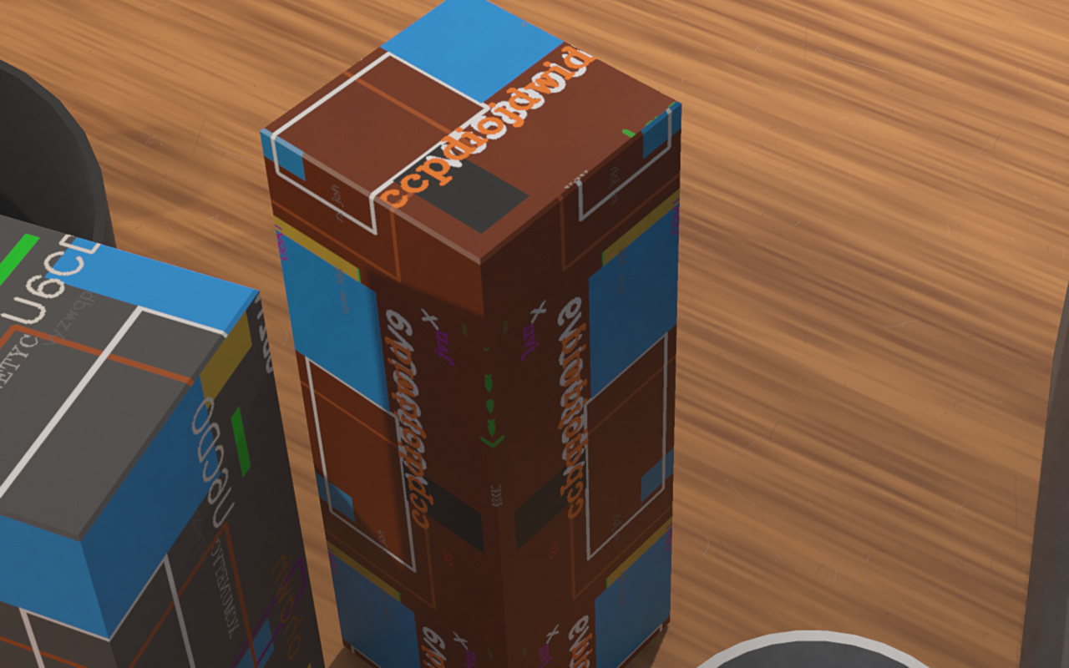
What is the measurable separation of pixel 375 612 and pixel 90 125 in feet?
0.91

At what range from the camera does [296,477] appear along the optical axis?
2.231 ft

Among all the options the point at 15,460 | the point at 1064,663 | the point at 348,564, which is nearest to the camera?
the point at 15,460

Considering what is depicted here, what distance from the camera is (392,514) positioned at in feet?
1.84

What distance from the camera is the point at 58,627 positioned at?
0.43 meters

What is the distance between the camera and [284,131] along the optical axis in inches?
19.28

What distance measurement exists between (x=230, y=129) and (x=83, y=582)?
0.40 m

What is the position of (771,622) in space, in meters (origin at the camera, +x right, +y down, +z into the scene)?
(0.069, 0.084, 0.636)

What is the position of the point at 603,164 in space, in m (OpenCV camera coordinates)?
(0.015, -0.037, 0.479)

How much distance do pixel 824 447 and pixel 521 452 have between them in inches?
7.58

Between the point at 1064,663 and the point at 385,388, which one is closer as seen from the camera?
the point at 1064,663

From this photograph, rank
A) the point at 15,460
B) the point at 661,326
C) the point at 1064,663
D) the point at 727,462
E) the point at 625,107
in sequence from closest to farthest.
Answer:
the point at 15,460
the point at 1064,663
the point at 625,107
the point at 661,326
the point at 727,462

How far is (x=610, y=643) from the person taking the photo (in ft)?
2.00

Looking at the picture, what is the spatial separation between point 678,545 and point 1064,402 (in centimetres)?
12.5

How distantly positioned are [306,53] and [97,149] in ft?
0.29

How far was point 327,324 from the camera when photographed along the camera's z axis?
0.52m

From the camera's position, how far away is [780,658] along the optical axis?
1.721 feet

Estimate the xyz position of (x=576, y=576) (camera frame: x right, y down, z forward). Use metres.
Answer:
(0.011, 0.064, 0.571)

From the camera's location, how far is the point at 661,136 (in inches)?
19.41

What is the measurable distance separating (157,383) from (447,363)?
8.3cm

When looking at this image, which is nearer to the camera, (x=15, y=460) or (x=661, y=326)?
(x=15, y=460)

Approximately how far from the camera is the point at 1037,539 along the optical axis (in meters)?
0.63

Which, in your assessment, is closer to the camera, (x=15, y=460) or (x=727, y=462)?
(x=15, y=460)
